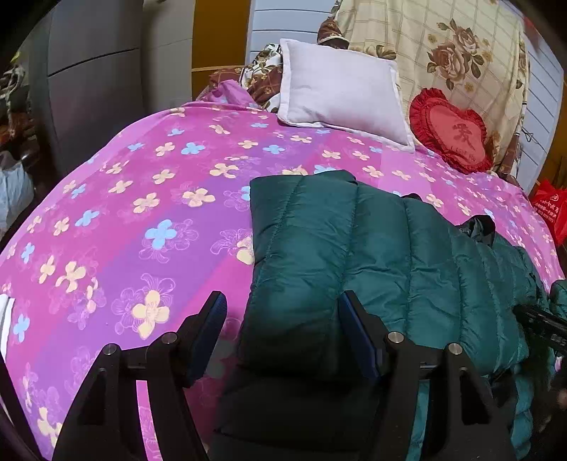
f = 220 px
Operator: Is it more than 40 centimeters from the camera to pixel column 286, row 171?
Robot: No
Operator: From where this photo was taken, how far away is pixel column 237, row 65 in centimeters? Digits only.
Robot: 78.7
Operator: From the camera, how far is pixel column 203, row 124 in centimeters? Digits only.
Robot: 40.0
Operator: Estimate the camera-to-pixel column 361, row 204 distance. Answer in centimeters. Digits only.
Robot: 16.2
